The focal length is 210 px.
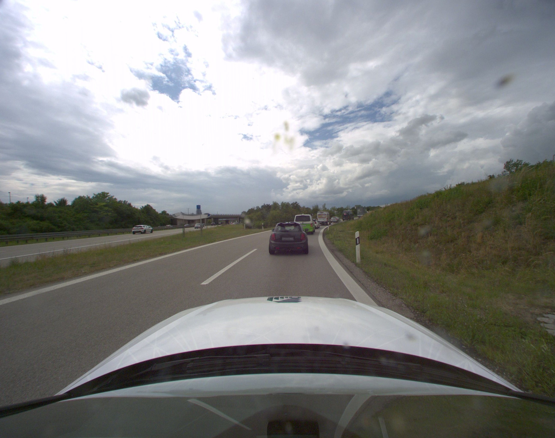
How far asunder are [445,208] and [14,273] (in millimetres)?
17946

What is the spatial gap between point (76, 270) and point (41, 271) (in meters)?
1.05

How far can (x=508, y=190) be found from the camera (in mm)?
8513

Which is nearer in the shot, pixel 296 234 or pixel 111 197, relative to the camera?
pixel 296 234

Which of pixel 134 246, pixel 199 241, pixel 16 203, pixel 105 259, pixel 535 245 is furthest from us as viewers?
pixel 16 203

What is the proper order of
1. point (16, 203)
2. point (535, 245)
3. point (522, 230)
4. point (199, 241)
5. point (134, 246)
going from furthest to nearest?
point (16, 203) > point (199, 241) > point (134, 246) > point (522, 230) > point (535, 245)

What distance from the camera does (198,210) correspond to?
23016 millimetres

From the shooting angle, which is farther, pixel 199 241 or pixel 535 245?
pixel 199 241

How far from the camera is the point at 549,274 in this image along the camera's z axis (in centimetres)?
435

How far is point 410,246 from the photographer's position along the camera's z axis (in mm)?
9913

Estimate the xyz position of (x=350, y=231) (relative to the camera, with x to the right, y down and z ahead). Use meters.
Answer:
(6.96, 1.41, 20.81)

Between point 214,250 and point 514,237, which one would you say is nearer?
point 514,237

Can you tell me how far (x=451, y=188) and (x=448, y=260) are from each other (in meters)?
8.16

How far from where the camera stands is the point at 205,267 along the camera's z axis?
22.2ft

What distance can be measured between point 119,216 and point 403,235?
80900mm

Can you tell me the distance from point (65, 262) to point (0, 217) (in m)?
50.3

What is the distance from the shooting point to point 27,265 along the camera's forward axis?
7.30 m

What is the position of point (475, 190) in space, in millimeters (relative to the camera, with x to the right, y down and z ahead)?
(9629, -1355, 10299)

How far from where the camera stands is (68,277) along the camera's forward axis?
5.72m

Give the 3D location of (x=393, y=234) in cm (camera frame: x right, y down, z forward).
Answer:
(718, 109, 1330)

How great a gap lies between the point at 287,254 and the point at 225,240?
8.08m

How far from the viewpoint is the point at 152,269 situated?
666cm

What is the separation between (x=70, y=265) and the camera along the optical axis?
768cm
